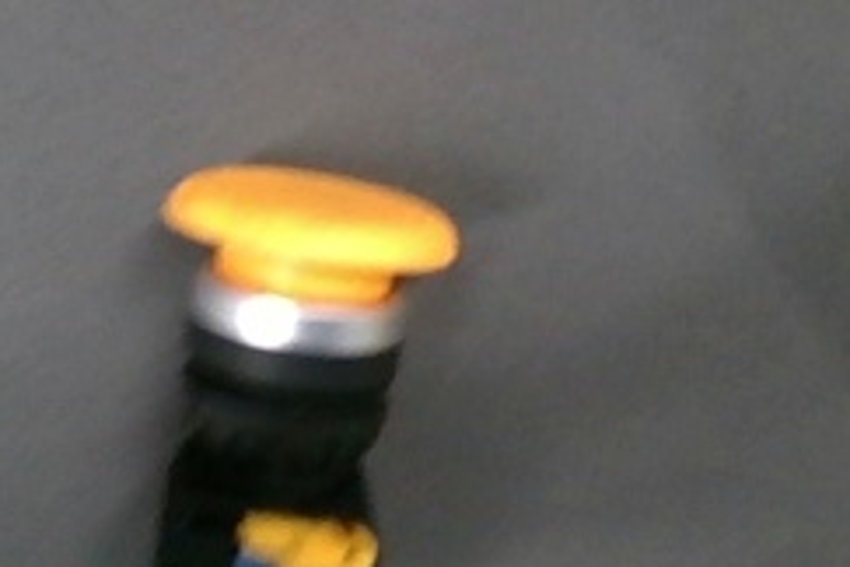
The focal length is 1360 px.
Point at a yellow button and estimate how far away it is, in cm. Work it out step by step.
Pixel: (316, 236)
Endpoints: (165, 207), (450, 264)
Span in pixels = √((450 − 165)² + (264 − 207)²) = 291 px
Real span ≈ 3.8 cm
Depth = focal length × real span ÷ span in pixels = 1360 × 3.8 ÷ 291 = 17.8 cm
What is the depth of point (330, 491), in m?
0.187
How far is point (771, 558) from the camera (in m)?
0.216
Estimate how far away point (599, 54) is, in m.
0.199
